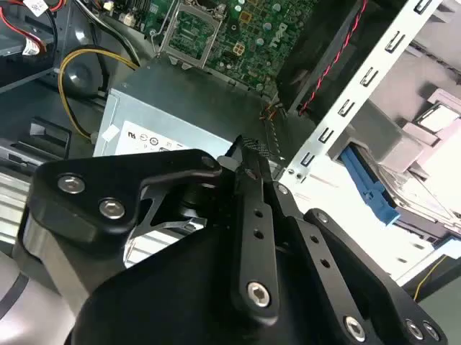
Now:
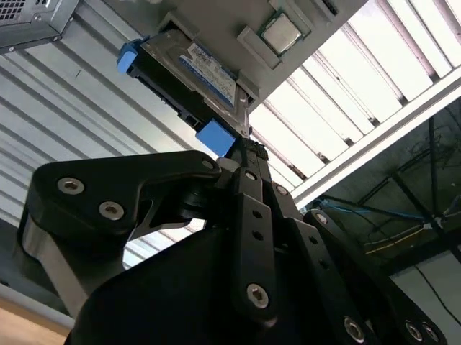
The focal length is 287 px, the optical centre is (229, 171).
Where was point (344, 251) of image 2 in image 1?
on the gripper
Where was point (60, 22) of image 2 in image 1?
hidden
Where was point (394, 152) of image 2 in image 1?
out of view
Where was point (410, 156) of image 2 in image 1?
out of view
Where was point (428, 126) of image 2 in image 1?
out of view
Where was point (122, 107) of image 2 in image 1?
hidden
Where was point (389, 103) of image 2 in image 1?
out of view
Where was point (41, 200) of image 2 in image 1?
on the gripper
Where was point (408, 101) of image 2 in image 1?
out of view
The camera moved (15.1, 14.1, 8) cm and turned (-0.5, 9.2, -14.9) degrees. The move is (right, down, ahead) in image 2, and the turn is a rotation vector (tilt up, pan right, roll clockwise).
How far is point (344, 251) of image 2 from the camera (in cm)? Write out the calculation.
Match in image 1: it moves with the camera, so can't triangulate
Depth ≈ 10.1 cm
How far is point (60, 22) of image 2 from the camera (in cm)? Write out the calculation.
Match in image 1: hidden, so can't triangulate
Depth ≈ 31.4 cm
